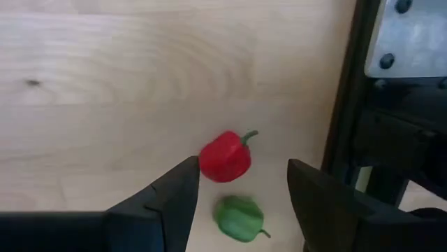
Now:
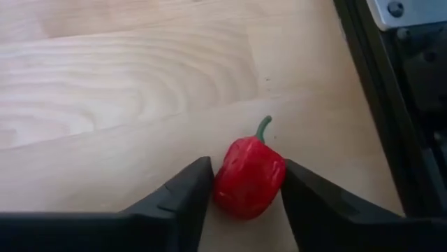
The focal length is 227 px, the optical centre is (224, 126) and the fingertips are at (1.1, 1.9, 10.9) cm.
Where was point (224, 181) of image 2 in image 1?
[210, 158]
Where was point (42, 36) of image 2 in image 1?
[72, 11]
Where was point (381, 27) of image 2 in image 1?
[365, 73]
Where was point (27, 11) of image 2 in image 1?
out of view
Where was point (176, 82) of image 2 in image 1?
[184, 73]
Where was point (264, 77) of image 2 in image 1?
[257, 81]
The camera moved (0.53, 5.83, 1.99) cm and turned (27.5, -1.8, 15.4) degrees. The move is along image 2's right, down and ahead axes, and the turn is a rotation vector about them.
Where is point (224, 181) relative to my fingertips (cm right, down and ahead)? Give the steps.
Match in image 1: (210, 158)
Lens distortion: small
With the camera's turn undone = (210, 158) rotated by (-27.5, 1.8, -15.4) degrees = (243, 289)
Shift in y = 289 - 181 = 108 px
Pixels from centre = 289 - 126 = 163 px
Depth = (focal length * move down - pixels from centre * move ahead) / shift = (227 * 5.83 - 163 * 1.99) / 108 = (1323.41 - 324.37) / 108 = 999.04 / 108 = 9.3 cm
Right of the camera = (x - centre x) * depth / focal length = (224 - 224) * 9.3 / 227 = 0.0 cm
Down from the camera = (y - centre y) * depth / focal length = (181 - 126) * 9.3 / 227 = 2.3 cm
Offset = (right, down, depth) - fingertips = (0.0, 2.3, 9.3) - (1.1, 1.9, 10.9) = (-1.1, 0.4, -1.6) cm
Would the fingertips close on that exact spot? yes
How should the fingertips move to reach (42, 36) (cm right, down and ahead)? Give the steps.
Match in image 1: (72, 11)
Lens distortion: small
With the camera's turn undone = (72, 11) rotated by (-27.5, 1.8, -15.4) degrees = (84, 167)
Shift in y = 167 - 36 = 131 px
Pixels from centre = 167 - 126 = 41 px
Depth = (focal length * move down - pixels from centre * move ahead) / shift = (227 * 5.83 - 41 * 1.99) / 131 = (1323.41 - 81.59) / 131 = 1241.82 / 131 = 9.5 cm
Right of the camera = (x - centre x) * depth / focal length = (42 - 224) * 9.5 / 227 = -7.6 cm
Down from the camera = (y - centre y) * depth / focal length = (36 - 126) * 9.5 / 227 = -3.8 cm
Offset = (right, down, depth) - fingertips = (-7.6, -3.8, 9.5) - (1.1, 1.9, 10.9) = (-8.7, -5.7, -1.4) cm
Would the fingertips close on that exact spot? no
